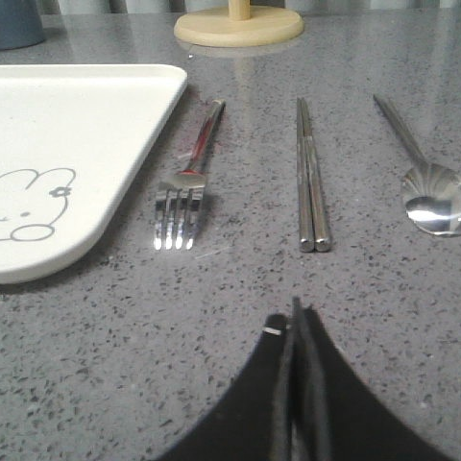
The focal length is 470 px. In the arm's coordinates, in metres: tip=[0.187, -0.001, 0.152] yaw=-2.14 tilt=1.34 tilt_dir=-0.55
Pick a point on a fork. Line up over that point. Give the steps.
Fork: pixel (179, 196)
Spot straight below the gripper: (308, 449)
Offset right in the image ≈ -0.060 m
Offset up in the image ≈ 0.128 m
Image right, in the arm's axes = (cos(yaw), sin(yaw)) = (cos(-2.14), sin(-2.14)) = (-0.539, -0.842)
Image up, in the arm's axes = (-sin(yaw), cos(yaw)) = (0.842, -0.539)
Move = offset right × image right + offset up × image up = -0.060 × (-0.539, -0.842) + 0.128 × (0.842, -0.539) = (0.140, -0.018) m
Goal = tip + move = (0.187, -0.001) + (0.140, -0.018) = (0.327, -0.019) m
Distance to move = √(0.140² + (-0.018)²) = 0.141 m
Lined up before the move (within 0.02 m)? 0.141 ≥ 0.02, so no
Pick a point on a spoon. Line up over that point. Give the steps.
Spoon: pixel (437, 197)
Spot straight below the gripper: (308, 449)
Offset right in the image ≈ 0.073 m
Offset up in the image ≈ 0.136 m
Image right, in the arm's axes = (cos(yaw), sin(yaw)) = (cos(-2.14), sin(-2.14)) = (-0.539, -0.842)
Image up, in the arm's axes = (-sin(yaw), cos(yaw)) = (0.842, -0.539)
Move = offset right × image right + offset up × image up = 0.073 × (-0.539, -0.842) + 0.136 × (0.842, -0.539) = (0.075, -0.135) m
Goal = tip + move = (0.187, -0.001) + (0.075, -0.135) = (0.262, -0.136) m
Distance to move = √(0.075² + (-0.135)²) = 0.154 m
Lined up before the move (within 0.02 m)? 0.154 ≥ 0.02, so no
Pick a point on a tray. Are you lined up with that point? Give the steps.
Tray: pixel (70, 132)
Spot straight below the gripper: (308, 449)
Offset right in the image ≈ -0.154 m
Offset up in the image ≈ 0.226 m
Image right, in the arm's axes = (cos(yaw), sin(yaw)) = (cos(-2.14), sin(-2.14)) = (-0.539, -0.842)
Image up, in the arm's axes = (-sin(yaw), cos(yaw)) = (0.842, -0.539)
Move = offset right × image right + offset up × image up = -0.154 × (-0.539, -0.842) + 0.226 × (0.842, -0.539) = (0.273, 0.008) m
Goal = tip + move = (0.187, -0.001) + (0.273, 0.008) = (0.460, 0.007) m
Distance to move = √(0.273² + 0.008²) = 0.273 m
Lined up (within 0.02 m)? 0.273 ≥ 0.02, so no
